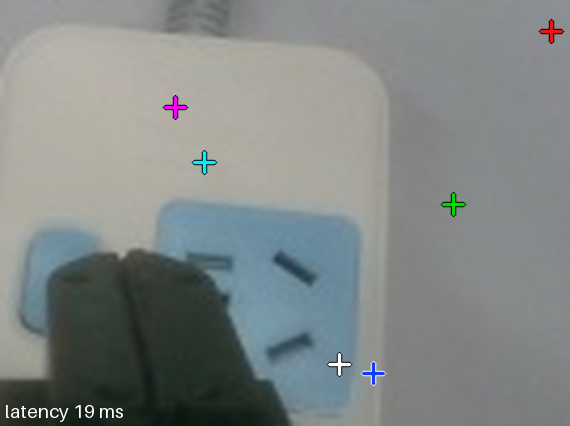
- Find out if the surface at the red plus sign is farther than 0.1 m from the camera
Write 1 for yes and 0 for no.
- 1
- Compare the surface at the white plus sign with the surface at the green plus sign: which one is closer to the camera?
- The surface at the white plus sign
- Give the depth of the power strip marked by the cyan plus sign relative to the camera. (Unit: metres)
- 0.17 m
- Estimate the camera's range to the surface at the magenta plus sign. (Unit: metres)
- 0.17 m
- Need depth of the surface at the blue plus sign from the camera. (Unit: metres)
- 0.16 m
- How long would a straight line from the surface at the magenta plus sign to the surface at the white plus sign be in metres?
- 0.05 m
